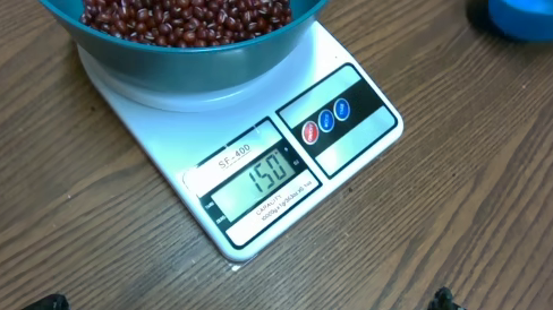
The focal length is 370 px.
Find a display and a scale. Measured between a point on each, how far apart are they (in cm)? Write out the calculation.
Display: pixel (269, 172), depth ~ 22.6 cm
Scale: pixel (256, 146), depth ~ 22.9 cm
Gap across the image ~ 1.8 cm
Depth gap = 22.9 - 22.6 = 0.3 cm
Total distance = sqrt(gap across the image**2 + depth gap**2) = sqrt(1.8**2 + 0.3**2) = 1.8 cm
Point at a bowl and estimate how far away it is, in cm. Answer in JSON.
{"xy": [158, 68], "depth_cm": 16.6}
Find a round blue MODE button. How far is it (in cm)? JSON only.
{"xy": [341, 108], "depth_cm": 24.4}
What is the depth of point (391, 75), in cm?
28.0
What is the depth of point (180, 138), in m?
0.224
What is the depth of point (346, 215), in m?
0.240
